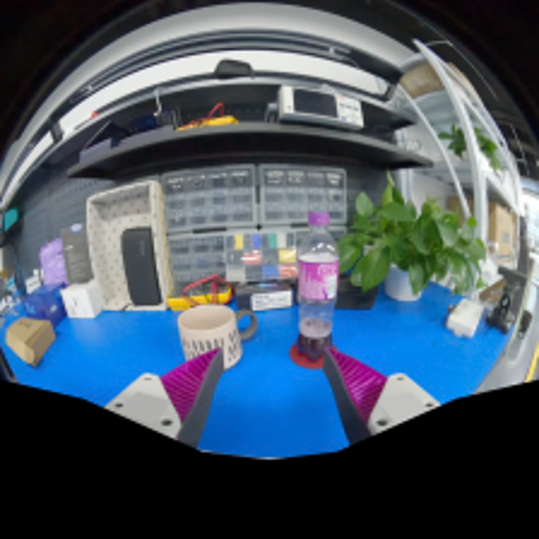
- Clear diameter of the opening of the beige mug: 0.088 m
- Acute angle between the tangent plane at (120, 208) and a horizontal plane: 88°
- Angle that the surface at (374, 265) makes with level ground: 61°
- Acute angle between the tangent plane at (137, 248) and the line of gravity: 2°
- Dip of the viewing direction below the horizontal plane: 16°
